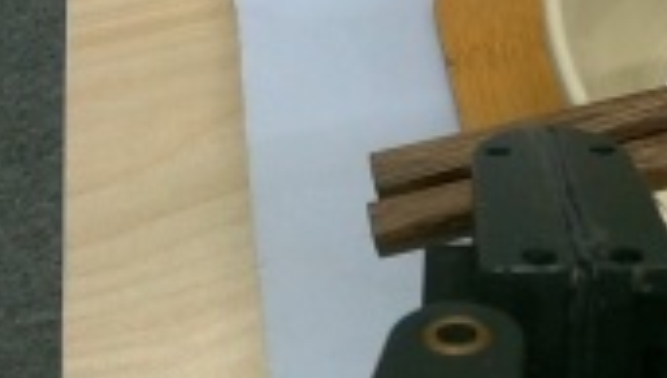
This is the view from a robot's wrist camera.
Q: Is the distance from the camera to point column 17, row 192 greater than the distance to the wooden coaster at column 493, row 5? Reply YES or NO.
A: YES
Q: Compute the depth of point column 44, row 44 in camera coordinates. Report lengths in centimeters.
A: ~109.1 cm
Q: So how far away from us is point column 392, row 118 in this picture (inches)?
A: ~8.0 in
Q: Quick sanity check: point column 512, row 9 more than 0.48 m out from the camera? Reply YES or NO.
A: NO
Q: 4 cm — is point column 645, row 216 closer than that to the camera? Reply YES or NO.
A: NO
